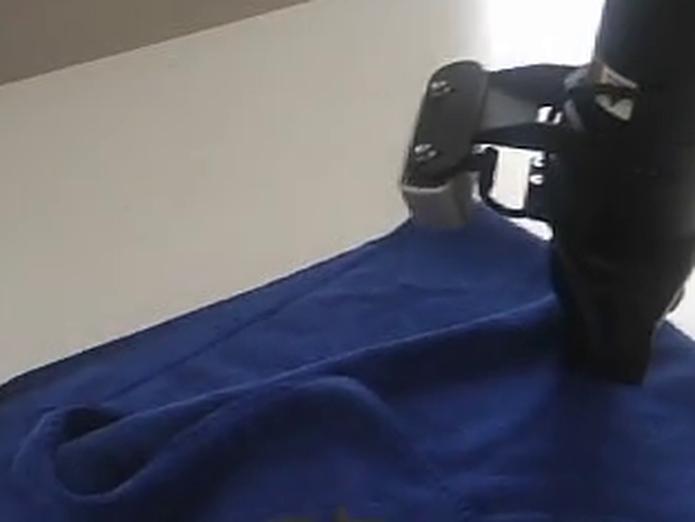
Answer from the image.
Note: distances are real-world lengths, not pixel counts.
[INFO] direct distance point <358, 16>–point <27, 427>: 454 mm
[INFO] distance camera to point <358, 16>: 810 mm
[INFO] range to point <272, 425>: 445 mm
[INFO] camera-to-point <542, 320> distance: 494 mm
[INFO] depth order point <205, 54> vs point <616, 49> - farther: Point <205, 54>
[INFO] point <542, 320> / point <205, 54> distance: 371 mm
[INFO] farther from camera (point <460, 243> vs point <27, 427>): Point <460, 243>
